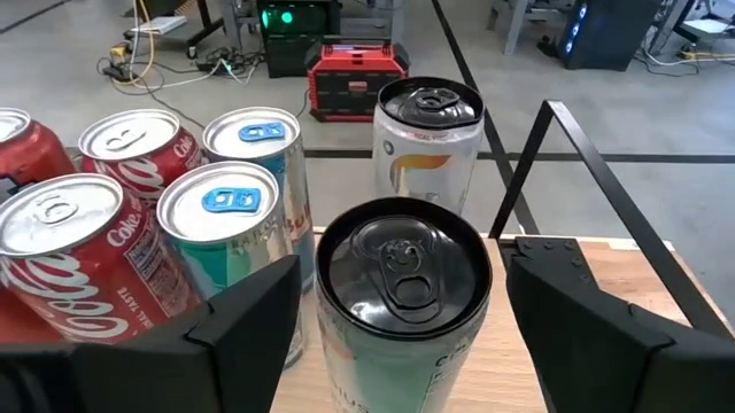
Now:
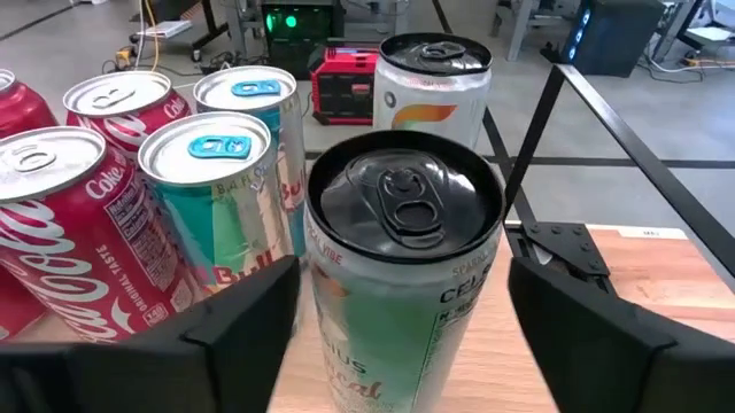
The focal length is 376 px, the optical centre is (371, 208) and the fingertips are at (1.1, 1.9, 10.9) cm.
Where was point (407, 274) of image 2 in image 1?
[405, 348]
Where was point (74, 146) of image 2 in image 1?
[92, 192]
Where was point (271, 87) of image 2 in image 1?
[276, 131]
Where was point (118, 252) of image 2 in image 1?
[137, 292]
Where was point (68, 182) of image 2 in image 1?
[91, 235]
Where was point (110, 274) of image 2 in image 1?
[130, 312]
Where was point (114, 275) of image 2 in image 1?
[133, 313]
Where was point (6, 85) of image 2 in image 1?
[24, 126]
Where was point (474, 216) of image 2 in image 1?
[466, 287]
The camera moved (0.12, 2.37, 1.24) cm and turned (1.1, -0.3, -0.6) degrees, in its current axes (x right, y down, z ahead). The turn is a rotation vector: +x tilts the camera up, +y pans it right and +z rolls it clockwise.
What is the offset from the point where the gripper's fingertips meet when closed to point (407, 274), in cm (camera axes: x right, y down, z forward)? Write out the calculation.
In image 1: (405, 348)
Lens distortion: small
Corrected for the turn = (405, 348) rotated by (-1.1, 0.3, 0.6) degrees = (406, 357)
Disparity in y = 357 - 274 = 83 px
Pixels from centre = 357 - 208 = 149 px
Depth = (focal length × move down - pixels from centre × move ahead) / disparity = (376 × 2.37 - 149 × 1.24) / 83 = (891.12 - 184.76) / 83 = 706.36 / 83 = 8.5 cm
Right of the camera = (x - centre x) × depth / focal length = (407 - 371) × 8.5 / 376 = 0.8 cm
Down from the camera = (y - centre y) × depth / focal length = (274 - 208) × 8.5 / 376 = 1.5 cm
From the fingertips = (right, down, depth) - fingertips = (0.8, 1.5, 8.5) - (1.1, 1.9, 10.9) = (-0.3, -0.4, -2.4) cm
If I closed now, would that point be between the fingertips? maybe
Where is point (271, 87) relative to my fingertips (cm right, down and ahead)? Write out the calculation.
In image 1: (276, 131)
Lens distortion: small
Corrected for the turn = (276, 131) rotated by (-1.1, 0.3, 0.6) degrees = (279, 138)
Disparity in y = 138 - 87 = 51 px
Pixels from centre = 138 - 208 = -70 px
Depth = (focal length × move down - pixels from centre × move ahead) / disparity = (376 × 2.37 - (-70) × 1.24) / 51 = (891.12 - (-86.8)) / 51 = 977.92 / 51 = 19.2 cm
Right of the camera = (x - centre x) × depth / focal length = (271 - 371) × 19.2 / 376 = -5.1 cm
Down from the camera = (y - centre y) × depth / focal length = (87 - 208) × 19.2 / 376 = -6.2 cm
From the fingertips = (right, down, depth) - fingertips = (-5.1, -6.2, 19.2) - (1.1, 1.9, 10.9) = (-6.2, -8.1, 8.3) cm
If I closed now, would that point be between the fingertips? no
